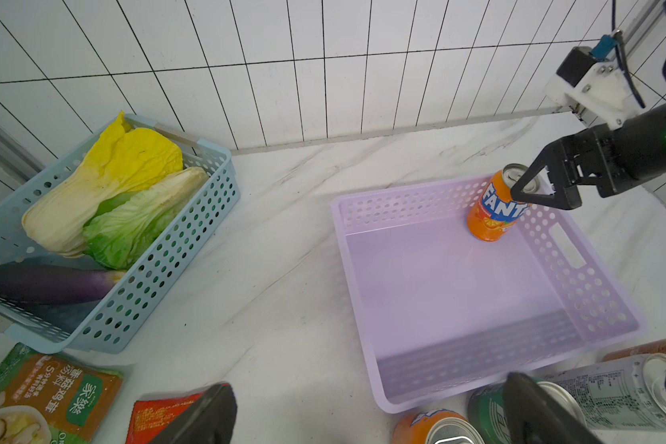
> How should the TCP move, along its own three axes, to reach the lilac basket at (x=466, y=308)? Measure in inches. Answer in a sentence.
The hand-frame displacement from the fingertips to the lilac basket at (x=466, y=308) is 6.5 in to the right, 6.7 in down and 9.6 in forward.
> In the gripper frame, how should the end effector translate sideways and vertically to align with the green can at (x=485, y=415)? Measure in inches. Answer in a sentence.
The sideways and vertical offset from the gripper's axis to the green can at (x=485, y=415) is 5.4 in to the right and 7.6 in down.
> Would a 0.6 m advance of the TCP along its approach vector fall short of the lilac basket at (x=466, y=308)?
No.
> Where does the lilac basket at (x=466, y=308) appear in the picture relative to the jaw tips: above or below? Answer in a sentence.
In the picture, the lilac basket at (x=466, y=308) is above the jaw tips.
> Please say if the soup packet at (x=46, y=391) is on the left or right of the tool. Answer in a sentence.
To grasp the soup packet at (x=46, y=391), the jaws have to slide left.
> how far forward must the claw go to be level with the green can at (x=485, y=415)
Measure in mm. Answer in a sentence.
The approach depth from the fingertips to the green can at (x=485, y=415) is about 111 mm.
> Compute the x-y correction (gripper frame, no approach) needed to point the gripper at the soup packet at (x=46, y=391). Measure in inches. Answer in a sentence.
To line the gripper up with the soup packet at (x=46, y=391) in its own frame, it should move 13.3 in to the left and 7.3 in down.
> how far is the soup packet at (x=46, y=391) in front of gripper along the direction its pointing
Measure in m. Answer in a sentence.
The along-axis distance from the fingertips to the soup packet at (x=46, y=391) works out to 0.131 m.
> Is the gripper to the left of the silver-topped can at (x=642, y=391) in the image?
Yes.
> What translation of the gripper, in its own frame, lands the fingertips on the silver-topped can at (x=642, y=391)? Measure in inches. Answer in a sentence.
The fingertips will meet the silver-topped can at (x=642, y=391) after a gripper-frame move of 9.5 in to the right, 4.7 in down and 3.3 in forward.
